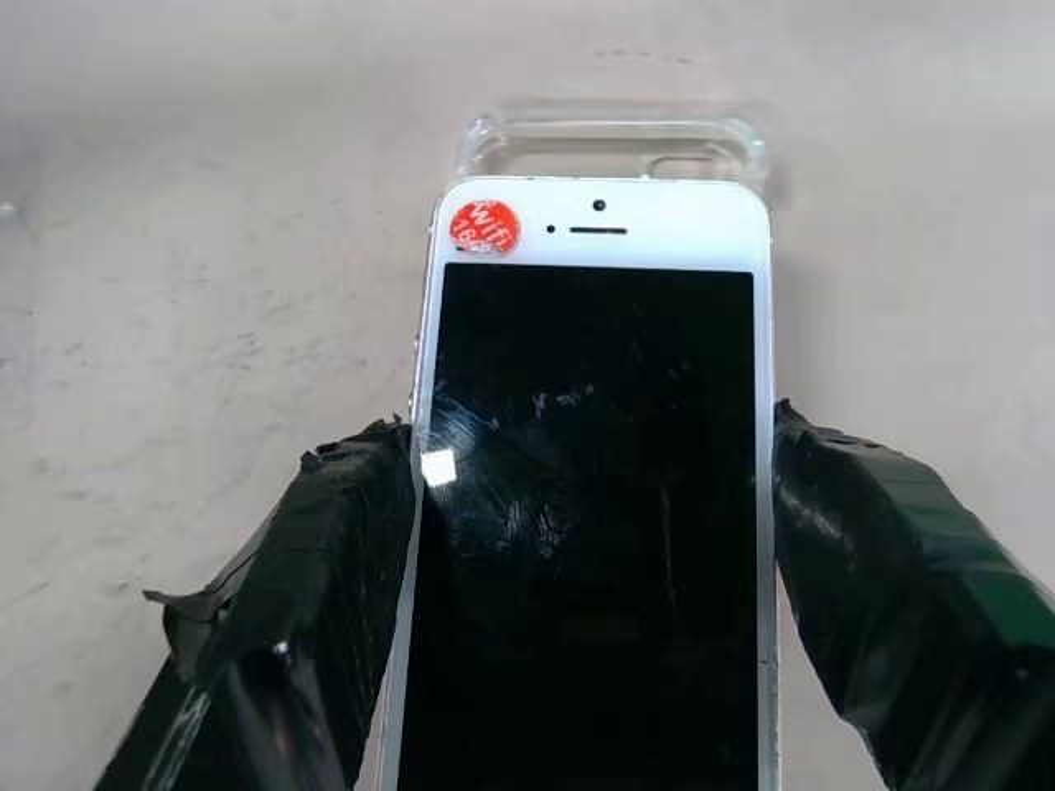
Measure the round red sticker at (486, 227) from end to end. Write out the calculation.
True span ≈ 1.1 cm
Edges: (449, 227), (520, 227)
Span in the image = 520 − 449 = 71 px
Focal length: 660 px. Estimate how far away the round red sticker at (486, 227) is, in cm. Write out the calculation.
Distance from the camera = focal length × true span ÷ span in the image = 660 × 1.1 ÷ 71 = 10.2 cm
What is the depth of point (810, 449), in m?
0.09
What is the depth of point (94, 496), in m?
0.12
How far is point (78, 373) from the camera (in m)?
0.12
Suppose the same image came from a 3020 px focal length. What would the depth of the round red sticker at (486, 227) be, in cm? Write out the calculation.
Distance from the camera = focal length × true span ÷ span in the image = 3020 × 1.1 ÷ 71 = 46.8 cm
